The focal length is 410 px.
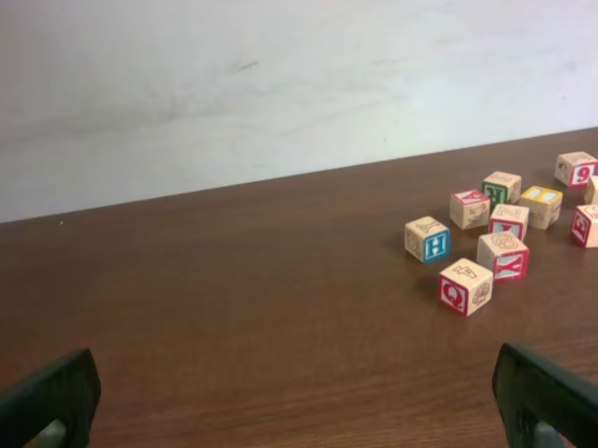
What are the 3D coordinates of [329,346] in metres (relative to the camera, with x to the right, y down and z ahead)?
(0.024, 0.098, 0.324)

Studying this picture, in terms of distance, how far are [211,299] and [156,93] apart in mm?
325

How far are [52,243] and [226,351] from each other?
371 mm

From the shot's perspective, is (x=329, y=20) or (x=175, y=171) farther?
(x=175, y=171)

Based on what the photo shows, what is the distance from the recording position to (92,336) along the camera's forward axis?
38.0 centimetres

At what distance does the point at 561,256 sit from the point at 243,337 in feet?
0.98

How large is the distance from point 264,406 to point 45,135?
1.729ft

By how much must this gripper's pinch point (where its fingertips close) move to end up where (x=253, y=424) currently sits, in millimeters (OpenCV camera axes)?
(-30, 103, 179)

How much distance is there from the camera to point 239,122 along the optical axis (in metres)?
0.59

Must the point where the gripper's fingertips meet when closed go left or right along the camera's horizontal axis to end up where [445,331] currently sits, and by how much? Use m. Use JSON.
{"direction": "right", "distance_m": 0.116}

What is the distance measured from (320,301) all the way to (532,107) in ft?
1.51

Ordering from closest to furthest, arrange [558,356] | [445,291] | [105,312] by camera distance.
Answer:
[558,356]
[445,291]
[105,312]

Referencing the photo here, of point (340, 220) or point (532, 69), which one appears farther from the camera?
point (532, 69)

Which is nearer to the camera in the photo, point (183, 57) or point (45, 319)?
point (45, 319)

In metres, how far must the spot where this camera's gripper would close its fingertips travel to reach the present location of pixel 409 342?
0.24

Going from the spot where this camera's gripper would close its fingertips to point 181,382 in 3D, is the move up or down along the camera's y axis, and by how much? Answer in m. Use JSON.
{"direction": "down", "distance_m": 0.091}

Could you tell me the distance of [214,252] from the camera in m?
0.47

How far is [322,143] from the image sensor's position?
60.8cm

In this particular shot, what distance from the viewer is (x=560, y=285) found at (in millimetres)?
341

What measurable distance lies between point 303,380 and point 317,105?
401mm

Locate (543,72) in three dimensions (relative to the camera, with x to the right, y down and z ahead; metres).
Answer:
(0.346, -0.214, 0.568)

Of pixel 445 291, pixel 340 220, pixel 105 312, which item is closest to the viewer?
pixel 445 291

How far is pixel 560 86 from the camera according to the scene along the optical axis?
1.897 ft

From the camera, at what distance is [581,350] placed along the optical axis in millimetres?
284

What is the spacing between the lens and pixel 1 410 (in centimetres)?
6.5

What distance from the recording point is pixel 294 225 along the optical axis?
0.50 metres

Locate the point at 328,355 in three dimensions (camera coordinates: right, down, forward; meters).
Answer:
(0.023, 0.103, 0.317)
